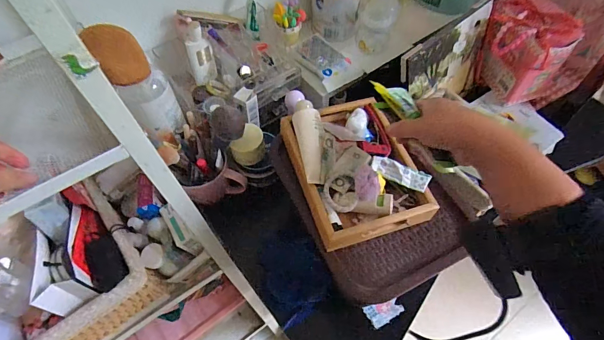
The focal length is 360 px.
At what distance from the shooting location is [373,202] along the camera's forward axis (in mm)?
451

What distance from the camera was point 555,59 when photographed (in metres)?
0.65

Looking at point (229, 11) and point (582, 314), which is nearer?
point (582, 314)

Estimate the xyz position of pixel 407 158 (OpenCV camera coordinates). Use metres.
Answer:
(0.146, -0.015, 0.496)

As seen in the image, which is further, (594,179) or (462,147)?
(594,179)

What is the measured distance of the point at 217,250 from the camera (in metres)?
0.64

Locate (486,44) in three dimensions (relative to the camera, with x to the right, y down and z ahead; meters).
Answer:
(0.379, -0.257, 0.742)

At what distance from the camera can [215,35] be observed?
2.033 ft

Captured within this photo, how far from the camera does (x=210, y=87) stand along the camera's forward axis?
0.64 meters

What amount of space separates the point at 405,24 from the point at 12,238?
0.79 meters

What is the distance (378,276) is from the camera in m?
0.45

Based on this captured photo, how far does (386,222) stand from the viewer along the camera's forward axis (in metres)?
0.46

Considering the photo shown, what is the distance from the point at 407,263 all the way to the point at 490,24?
0.54m

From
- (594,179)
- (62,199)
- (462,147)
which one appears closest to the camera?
(462,147)

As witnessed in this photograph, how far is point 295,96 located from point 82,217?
40.7cm

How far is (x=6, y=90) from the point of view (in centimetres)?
51.0

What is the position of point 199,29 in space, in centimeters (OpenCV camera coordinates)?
(-17.3, -23.7, 61.1)

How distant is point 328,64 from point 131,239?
0.47 m

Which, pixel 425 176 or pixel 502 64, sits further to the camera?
pixel 502 64

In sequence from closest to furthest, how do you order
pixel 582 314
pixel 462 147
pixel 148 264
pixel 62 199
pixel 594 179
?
pixel 582 314, pixel 462 147, pixel 62 199, pixel 148 264, pixel 594 179

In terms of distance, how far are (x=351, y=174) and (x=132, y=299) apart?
0.39 meters

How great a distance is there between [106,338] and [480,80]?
0.88 m

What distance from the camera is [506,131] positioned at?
1.098 feet
